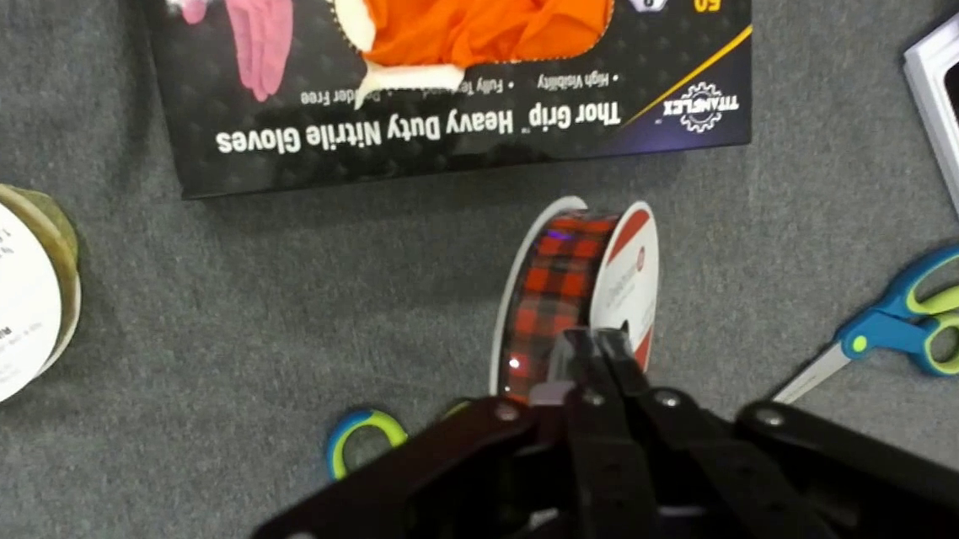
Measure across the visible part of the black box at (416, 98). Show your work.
True size ≈ 23.7 cm
Edges: (162, 98), (751, 98)
Size in pixels = 751 − 162 = 589 px
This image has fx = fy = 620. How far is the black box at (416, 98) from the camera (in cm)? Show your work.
Distance = focal length × true size ÷ size in pixels = 620 × 23.7 ÷ 589 = 24.9 cm
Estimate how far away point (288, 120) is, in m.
0.230
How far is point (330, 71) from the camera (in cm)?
22.9
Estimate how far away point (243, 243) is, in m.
0.290
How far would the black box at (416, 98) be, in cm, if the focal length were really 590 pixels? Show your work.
Distance = focal length × true size ÷ size in pixels = 590 × 23.7 ÷ 589 = 23.7 cm
